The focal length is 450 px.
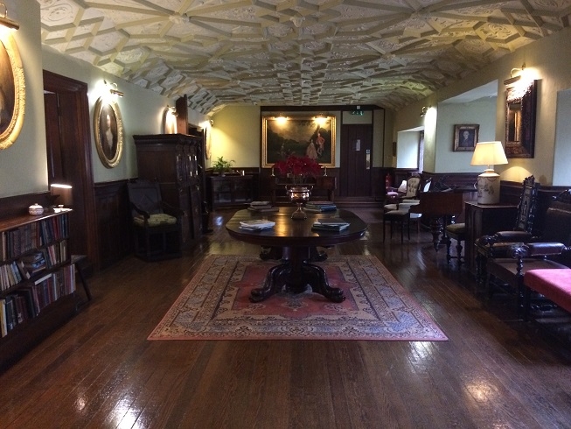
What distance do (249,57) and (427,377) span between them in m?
5.50

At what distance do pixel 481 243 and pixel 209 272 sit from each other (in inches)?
122

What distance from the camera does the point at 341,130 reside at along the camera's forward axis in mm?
12883

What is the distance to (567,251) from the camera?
394 cm

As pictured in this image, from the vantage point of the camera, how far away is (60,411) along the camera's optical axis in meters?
2.50

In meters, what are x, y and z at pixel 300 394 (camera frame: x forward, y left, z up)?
(2.65, -0.09, -1.07)

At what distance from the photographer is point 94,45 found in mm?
5133

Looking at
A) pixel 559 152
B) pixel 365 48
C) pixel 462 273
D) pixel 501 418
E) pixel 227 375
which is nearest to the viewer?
pixel 501 418

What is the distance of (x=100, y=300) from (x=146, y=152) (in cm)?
299

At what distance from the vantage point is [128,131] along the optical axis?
667 cm

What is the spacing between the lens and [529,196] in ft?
15.3

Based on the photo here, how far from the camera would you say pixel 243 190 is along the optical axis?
12.4 meters

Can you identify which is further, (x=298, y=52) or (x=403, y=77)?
(x=403, y=77)

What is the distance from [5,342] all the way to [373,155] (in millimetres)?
11206

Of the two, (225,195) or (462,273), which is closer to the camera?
(462,273)

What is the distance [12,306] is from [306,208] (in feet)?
10.4

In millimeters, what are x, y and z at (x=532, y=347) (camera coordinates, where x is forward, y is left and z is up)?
(3312, -1828, -982)

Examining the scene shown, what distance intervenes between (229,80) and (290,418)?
753 centimetres

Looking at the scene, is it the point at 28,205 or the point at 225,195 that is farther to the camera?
the point at 225,195

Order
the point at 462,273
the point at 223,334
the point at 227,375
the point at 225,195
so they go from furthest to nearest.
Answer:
the point at 225,195 → the point at 462,273 → the point at 223,334 → the point at 227,375

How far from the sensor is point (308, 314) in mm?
3982

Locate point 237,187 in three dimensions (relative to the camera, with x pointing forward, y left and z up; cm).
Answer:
(1220, 131, 73)

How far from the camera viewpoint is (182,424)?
7.76 feet
